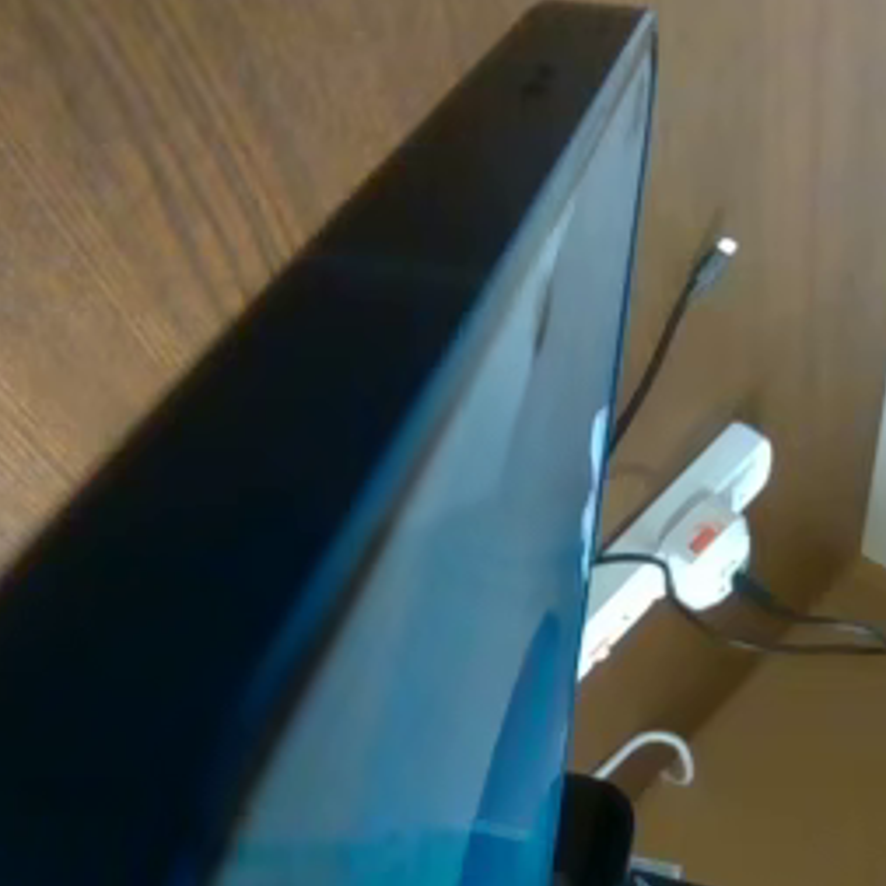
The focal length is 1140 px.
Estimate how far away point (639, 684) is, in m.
0.866
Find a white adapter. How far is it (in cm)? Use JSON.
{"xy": [691, 534], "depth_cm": 65.1}
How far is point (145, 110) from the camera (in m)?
0.302
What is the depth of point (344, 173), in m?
0.365
